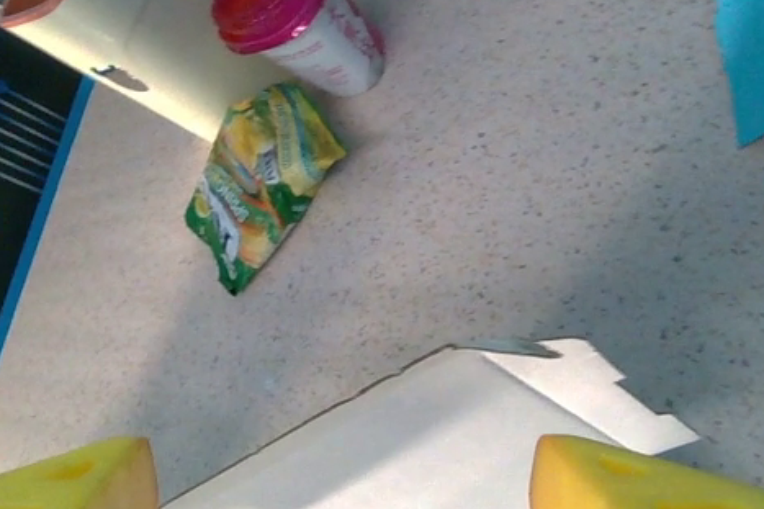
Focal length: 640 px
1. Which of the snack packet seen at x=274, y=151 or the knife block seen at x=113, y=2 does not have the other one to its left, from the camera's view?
the knife block
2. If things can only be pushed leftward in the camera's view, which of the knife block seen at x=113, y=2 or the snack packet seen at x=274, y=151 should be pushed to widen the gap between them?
the knife block
